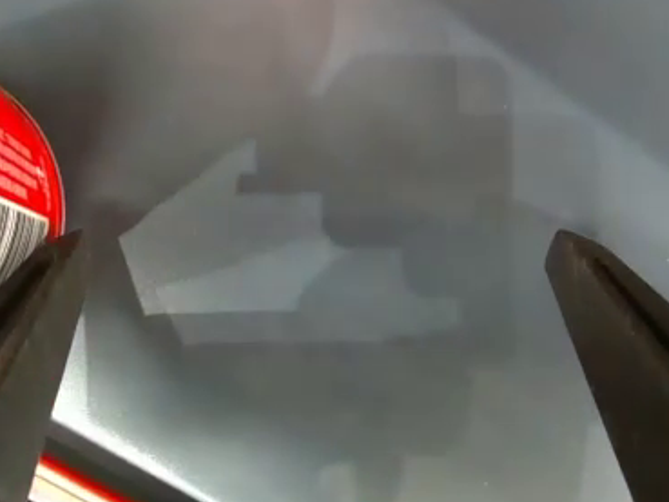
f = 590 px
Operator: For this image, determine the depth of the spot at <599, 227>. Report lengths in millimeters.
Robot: 169 mm
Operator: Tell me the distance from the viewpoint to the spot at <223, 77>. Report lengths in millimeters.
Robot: 145 mm
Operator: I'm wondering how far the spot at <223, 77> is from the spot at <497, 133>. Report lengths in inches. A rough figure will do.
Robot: 3 in
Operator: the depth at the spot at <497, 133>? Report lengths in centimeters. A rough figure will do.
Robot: 16 cm
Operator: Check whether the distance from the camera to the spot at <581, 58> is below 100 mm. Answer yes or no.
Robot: no
